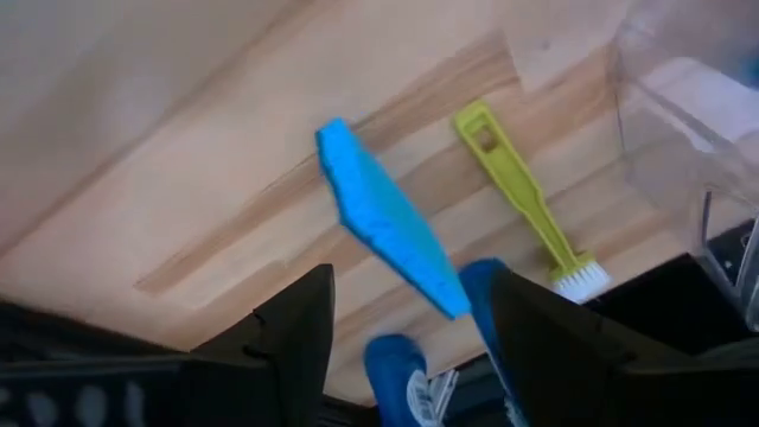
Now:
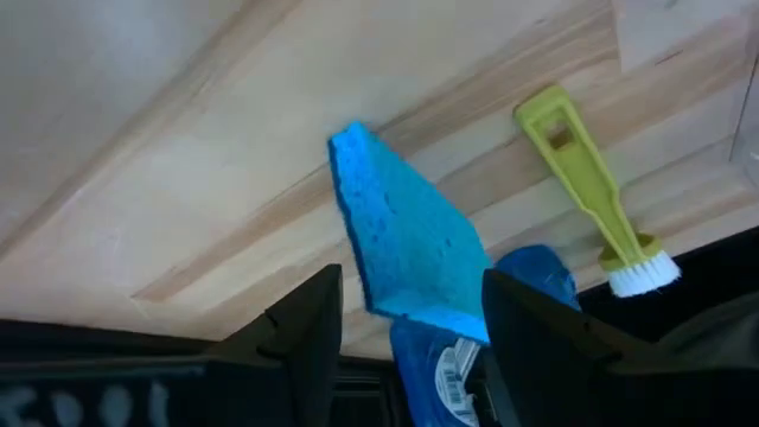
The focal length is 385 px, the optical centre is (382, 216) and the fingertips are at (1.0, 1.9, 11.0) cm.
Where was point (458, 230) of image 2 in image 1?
[425, 231]
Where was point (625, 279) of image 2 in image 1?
[568, 287]
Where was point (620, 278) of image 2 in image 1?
[564, 286]
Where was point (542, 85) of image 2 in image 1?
[470, 99]
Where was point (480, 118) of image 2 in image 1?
[428, 123]
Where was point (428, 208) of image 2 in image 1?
[400, 204]
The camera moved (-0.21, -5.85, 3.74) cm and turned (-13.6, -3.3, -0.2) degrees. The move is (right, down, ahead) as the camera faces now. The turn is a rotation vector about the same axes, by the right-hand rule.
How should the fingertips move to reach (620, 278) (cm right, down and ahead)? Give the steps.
In image 1: (564, 286)
Lens distortion: small
Corrected for the turn = (564, 286) rotated by (13.6, 3.3, 0.2) degrees = (589, 195)
Parallax in y = 195 - 278 = -83 px
Pixels from centre = 195 - 216 = -21 px
Depth = (focal length · move down - pixels from centre · move ahead) / parallax = (385 · (-5.85) - (-21) · 3.74) / (-83) = (-2252.25 - (-78.54)) / (-83) = -2173.71 / (-83) = 26.2 cm
Right of the camera ≈ 16.4 cm
Down from the camera ≈ 4.3 cm
Offset = (right, down, depth) - fingertips = (16.4, 4.3, 26.2) - (1.0, 1.9, 11.0) = (15.4, 2.4, 15.2) cm
If I closed now, would that point be between the fingertips? no
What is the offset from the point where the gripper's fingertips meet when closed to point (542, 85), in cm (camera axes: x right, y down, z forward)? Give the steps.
In image 1: (470, 99)
Lens distortion: small
Corrected for the turn = (470, 99) rotated by (13.6, 3.3, 0.2) degrees = (506, -13)
Parallax in y = -13 - 85 = -98 px
Pixels from centre = -13 - 216 = -229 px
Depth = (focal length · move down - pixels from centre · move ahead) / parallax = (385 · (-5.85) - (-229) · 3.74) / (-98) = (-2252.25 - (-856.46)) / (-98) = -1395.79 / (-98) = 14.2 cm
Right of the camera = (x - centre x) · depth / focal length = (542 - 382) · 14.2 / 385 = 5.9 cm
Down from the camera = (y - centre y) · depth / focal length = (85 - 216) · 14.2 / 385 = -4.8 cm
Offset = (right, down, depth) - fingertips = (5.9, -4.8, 14.2) - (1.0, 1.9, 11.0) = (4.9, -6.7, 3.2) cm
If I closed now, would that point be between the fingertips? no
